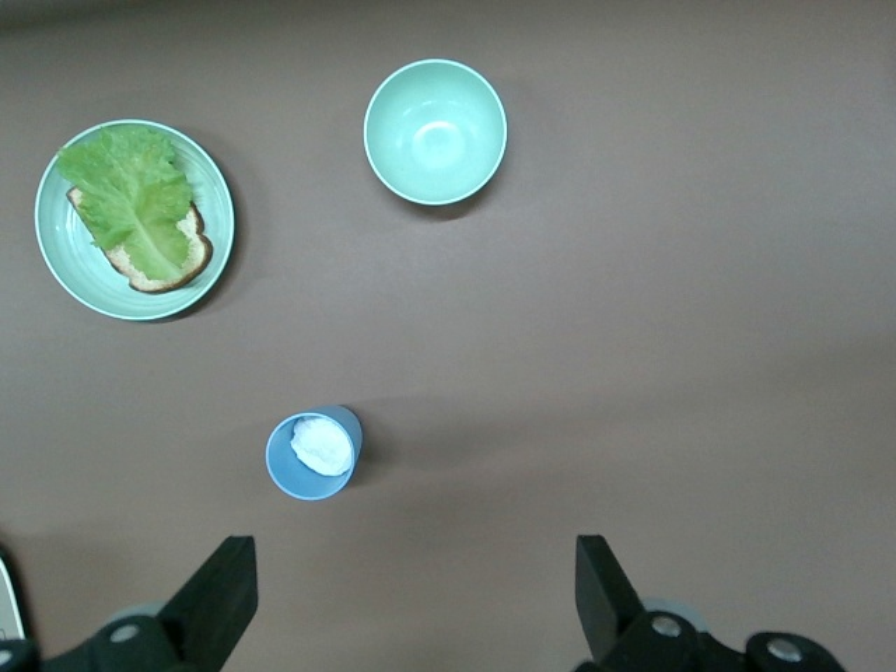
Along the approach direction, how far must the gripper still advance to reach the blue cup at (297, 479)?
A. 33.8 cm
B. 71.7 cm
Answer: A.
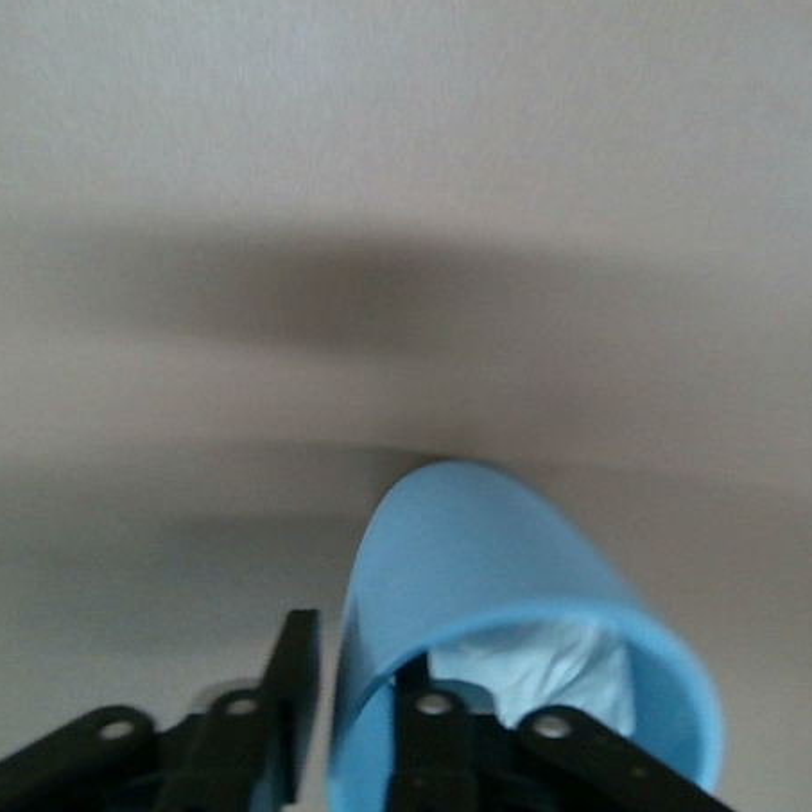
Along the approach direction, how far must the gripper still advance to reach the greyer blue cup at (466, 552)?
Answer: 1.0 cm
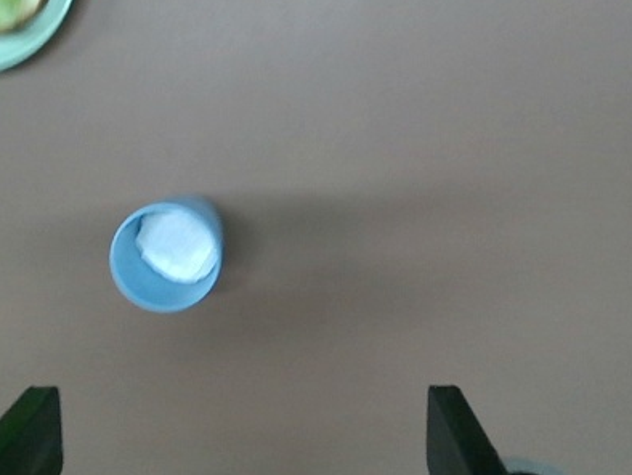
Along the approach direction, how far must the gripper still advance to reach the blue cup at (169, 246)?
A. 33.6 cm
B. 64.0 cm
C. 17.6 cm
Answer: A.
